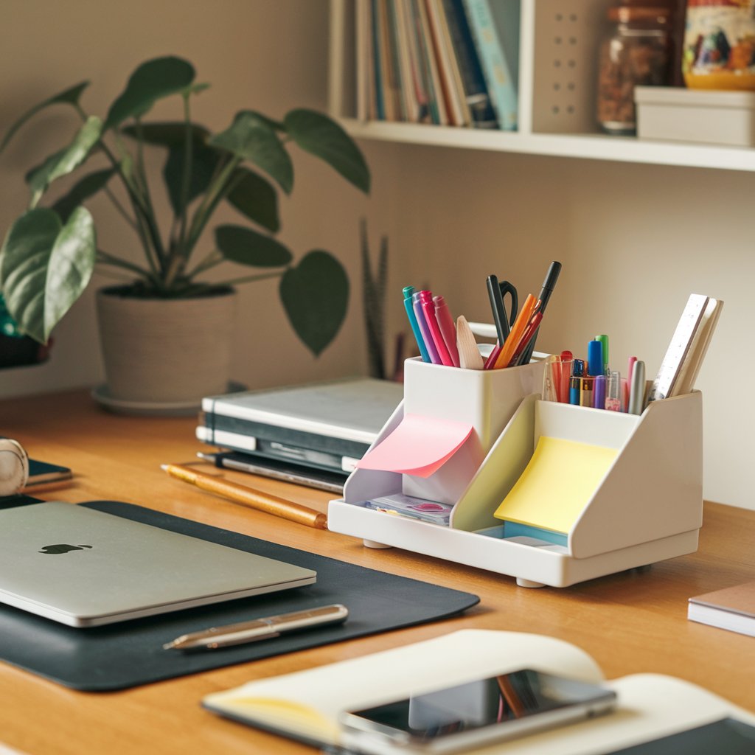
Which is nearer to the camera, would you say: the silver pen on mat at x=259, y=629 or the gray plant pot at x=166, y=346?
The silver pen on mat

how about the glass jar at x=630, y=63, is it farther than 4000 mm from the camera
No

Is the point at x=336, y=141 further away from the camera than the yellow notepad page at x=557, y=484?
Yes

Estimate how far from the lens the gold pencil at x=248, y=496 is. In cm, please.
About 153.0 cm

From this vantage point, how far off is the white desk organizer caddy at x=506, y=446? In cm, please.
About 139.0 cm

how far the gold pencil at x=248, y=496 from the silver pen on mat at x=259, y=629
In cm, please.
About 30.4 cm

